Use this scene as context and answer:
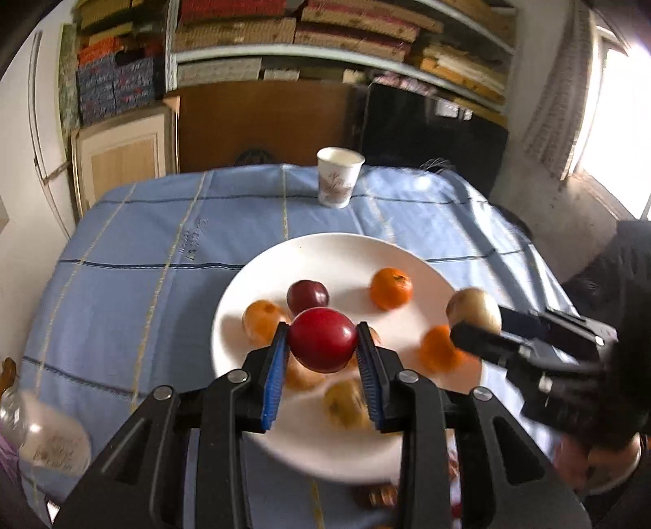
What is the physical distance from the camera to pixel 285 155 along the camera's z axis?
1.117 meters

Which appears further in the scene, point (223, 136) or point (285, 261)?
point (223, 136)

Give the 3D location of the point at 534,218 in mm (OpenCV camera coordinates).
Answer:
(1301, -304, 1095)

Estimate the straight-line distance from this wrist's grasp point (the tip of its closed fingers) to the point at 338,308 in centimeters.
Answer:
12.9

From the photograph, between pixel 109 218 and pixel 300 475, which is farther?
pixel 109 218

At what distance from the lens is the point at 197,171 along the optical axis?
104.3cm

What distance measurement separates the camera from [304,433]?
6.34 inches

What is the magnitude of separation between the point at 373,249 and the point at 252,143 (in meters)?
1.007

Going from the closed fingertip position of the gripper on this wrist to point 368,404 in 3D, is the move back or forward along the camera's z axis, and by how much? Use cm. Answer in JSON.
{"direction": "back", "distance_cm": 4.9}

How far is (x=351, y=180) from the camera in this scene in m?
0.372

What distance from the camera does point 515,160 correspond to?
110.9 cm

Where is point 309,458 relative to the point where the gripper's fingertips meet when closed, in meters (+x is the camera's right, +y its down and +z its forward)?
(-0.008, 0.095, 0.004)

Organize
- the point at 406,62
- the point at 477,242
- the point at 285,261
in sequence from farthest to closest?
the point at 406,62 > the point at 477,242 > the point at 285,261

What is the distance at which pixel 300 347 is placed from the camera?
0.105 meters

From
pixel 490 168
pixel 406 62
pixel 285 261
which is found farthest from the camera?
pixel 490 168

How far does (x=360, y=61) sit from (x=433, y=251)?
106.9 cm

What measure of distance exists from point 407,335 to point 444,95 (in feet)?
4.805

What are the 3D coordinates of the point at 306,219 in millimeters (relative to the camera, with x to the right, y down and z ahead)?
(-24, -75, 373)

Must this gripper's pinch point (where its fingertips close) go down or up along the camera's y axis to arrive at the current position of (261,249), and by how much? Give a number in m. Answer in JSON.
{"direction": "up", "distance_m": 0.059}

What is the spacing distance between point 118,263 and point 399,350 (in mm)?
367

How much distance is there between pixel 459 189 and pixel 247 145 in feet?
3.064

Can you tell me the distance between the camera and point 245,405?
69 millimetres

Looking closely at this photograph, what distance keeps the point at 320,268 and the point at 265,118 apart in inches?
39.52

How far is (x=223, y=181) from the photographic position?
1.384ft

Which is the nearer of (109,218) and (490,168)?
(109,218)

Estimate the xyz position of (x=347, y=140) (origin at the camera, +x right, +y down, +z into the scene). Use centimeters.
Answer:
(12.7, -63.4, 112.3)

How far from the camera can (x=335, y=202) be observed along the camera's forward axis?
15.61 inches
